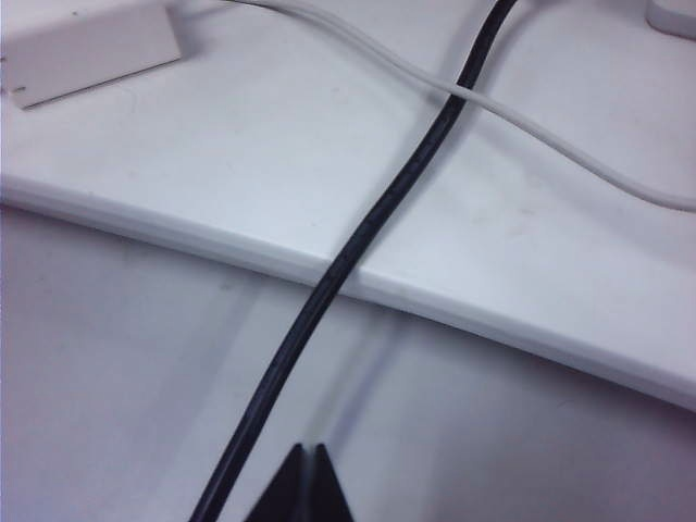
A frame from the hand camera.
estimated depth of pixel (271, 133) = 7 in
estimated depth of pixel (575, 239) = 7 in
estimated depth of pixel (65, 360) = 7 in
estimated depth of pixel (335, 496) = 3 in
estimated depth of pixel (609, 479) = 6 in
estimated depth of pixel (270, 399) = 6 in
